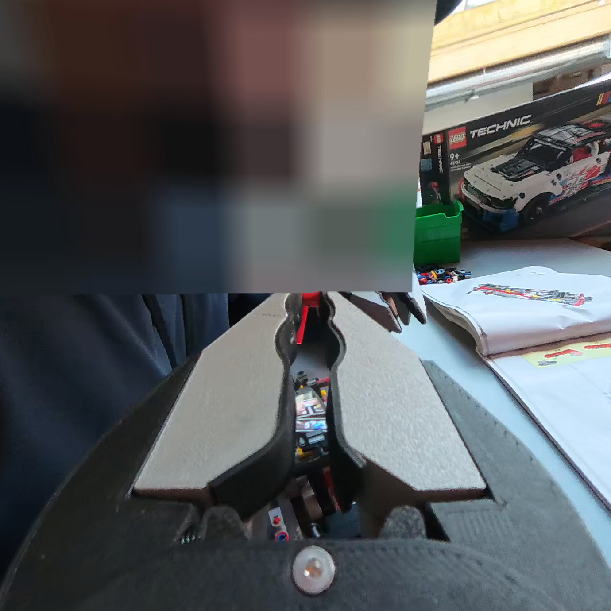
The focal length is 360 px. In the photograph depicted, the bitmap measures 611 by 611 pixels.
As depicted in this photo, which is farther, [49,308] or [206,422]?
[49,308]

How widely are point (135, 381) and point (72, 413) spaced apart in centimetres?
4.9

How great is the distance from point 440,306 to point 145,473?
0.438 metres

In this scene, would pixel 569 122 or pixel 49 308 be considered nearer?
pixel 49 308

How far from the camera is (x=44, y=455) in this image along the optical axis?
0.640 feet

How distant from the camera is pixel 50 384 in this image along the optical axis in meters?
0.206

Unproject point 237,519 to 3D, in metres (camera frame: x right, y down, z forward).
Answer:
(-0.011, 0.035, 0.057)

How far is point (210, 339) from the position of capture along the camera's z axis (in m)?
0.381

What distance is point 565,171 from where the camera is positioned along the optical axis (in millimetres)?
689

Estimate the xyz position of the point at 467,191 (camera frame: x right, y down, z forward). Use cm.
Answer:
(37.4, -25.8, 83.5)

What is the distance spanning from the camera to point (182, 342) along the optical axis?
0.372 m

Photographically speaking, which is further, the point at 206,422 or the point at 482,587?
the point at 206,422

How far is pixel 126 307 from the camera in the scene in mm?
266

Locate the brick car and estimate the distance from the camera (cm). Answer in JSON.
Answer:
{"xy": [310, 415], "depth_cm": 21.4}

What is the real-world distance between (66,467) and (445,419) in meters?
0.225

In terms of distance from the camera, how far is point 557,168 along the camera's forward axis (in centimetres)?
69.7

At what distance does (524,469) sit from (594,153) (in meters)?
0.811

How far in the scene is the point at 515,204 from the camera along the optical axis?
772mm
